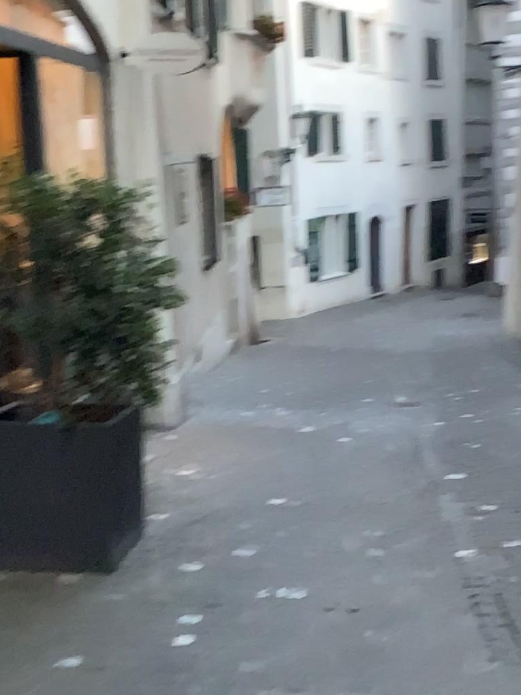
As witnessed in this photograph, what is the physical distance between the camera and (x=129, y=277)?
14.6 feet

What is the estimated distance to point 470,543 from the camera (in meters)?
4.68

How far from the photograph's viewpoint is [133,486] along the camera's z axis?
15.1 feet

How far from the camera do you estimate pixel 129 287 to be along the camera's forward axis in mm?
4438

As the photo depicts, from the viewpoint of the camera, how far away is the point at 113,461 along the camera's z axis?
176 inches

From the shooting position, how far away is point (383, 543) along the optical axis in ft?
15.5

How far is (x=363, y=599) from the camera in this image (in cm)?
406

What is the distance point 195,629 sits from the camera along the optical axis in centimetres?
375
